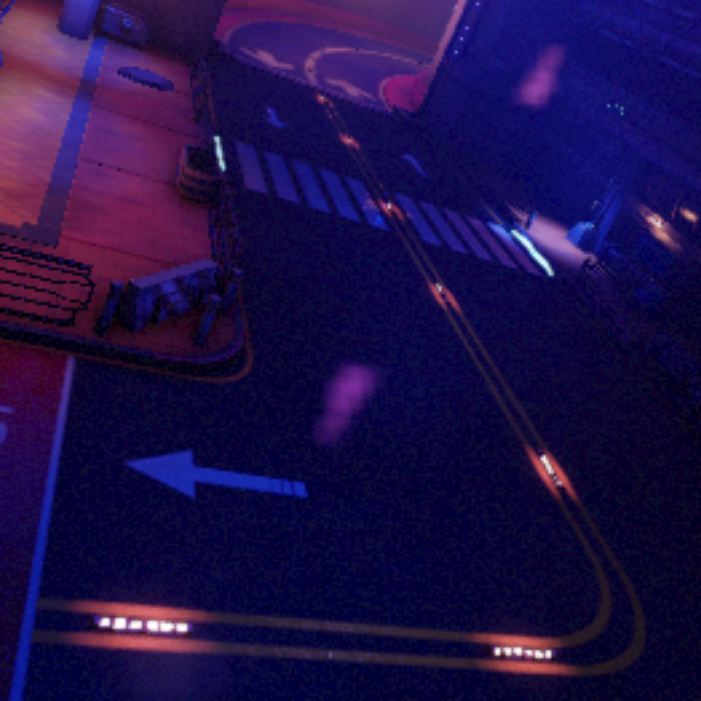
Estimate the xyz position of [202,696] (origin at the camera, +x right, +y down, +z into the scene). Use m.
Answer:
(-1.63, 3.91, 11.06)

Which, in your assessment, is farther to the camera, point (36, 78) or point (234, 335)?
point (36, 78)

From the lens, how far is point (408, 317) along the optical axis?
22.8 meters

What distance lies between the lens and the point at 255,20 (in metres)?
55.9

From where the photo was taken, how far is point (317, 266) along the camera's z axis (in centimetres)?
2346

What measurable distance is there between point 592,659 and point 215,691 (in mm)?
6146

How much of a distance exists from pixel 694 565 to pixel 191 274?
1176 centimetres

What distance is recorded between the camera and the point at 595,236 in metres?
35.3

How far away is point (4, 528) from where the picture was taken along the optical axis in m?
12.1

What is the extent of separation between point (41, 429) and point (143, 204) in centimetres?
949

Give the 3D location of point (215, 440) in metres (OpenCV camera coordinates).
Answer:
(-2.18, 1.38, 15.30)

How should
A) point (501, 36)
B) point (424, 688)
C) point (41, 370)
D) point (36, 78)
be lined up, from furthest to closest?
1. point (501, 36)
2. point (36, 78)
3. point (41, 370)
4. point (424, 688)

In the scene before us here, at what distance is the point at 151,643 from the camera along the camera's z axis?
37.5 feet

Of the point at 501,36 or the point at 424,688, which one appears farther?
the point at 501,36

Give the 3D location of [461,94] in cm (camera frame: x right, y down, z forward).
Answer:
(567, -1302, 4151)

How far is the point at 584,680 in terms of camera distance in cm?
1355

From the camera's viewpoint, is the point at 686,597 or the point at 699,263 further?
the point at 699,263

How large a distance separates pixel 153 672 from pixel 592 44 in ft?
120

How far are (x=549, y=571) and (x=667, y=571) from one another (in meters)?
3.03

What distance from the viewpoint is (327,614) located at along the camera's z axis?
42.2 ft

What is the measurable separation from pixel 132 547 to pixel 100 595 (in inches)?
37.3

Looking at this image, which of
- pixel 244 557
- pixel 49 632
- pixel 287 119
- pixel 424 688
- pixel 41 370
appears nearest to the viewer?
pixel 49 632

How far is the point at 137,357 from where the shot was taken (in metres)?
16.3
